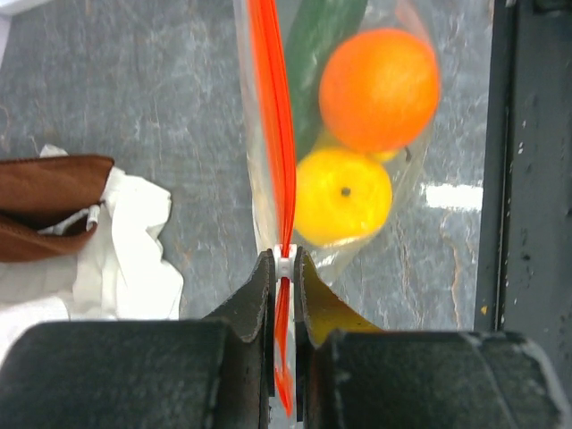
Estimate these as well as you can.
The 3D distance between the point at [184, 42] and the point at [222, 184] comes to 0.20 m.
Of the point at [184, 42] and the point at [446, 309], the shallower in depth is the point at [446, 309].
Seen from the camera, the point at [115, 41] lies at a depth of 0.48 m.
The point at [517, 78] lies at a distance from the point at [115, 41] of about 0.50 m.
Looking through the camera, the point at [517, 78] is about 0.32 m away.
The point at [222, 184] has a depth from the camera of 0.40 m.
Seen from the camera, the point at [191, 79] lies at a depth of 0.43 m.
